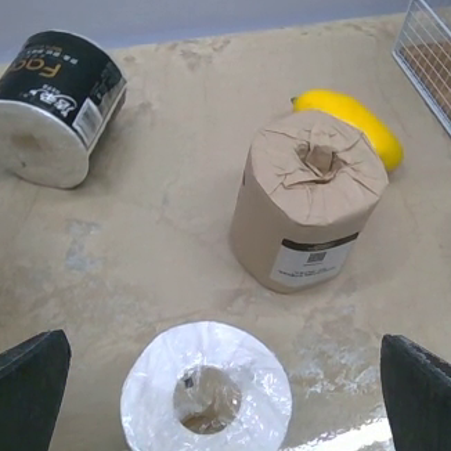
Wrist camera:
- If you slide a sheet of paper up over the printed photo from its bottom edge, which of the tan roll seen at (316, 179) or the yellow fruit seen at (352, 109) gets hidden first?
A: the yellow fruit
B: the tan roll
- B
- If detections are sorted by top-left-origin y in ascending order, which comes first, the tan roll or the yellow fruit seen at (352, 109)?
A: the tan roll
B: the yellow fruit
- B
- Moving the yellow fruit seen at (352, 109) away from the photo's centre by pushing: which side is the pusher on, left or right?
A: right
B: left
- B
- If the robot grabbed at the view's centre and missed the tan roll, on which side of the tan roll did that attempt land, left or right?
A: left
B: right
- A
